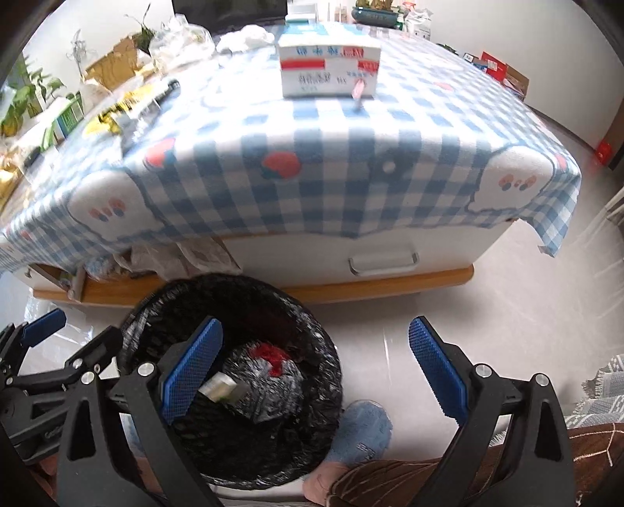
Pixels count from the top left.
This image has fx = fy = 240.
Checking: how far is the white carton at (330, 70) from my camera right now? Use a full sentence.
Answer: Seen from the camera, the white carton at (330, 70) lies at a depth of 120 mm.
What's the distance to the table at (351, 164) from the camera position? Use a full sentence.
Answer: The table at (351, 164) appears at a camera distance of 134 mm.
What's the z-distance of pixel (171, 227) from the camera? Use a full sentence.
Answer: From the lens, pixel (171, 227) is about 169 mm away.
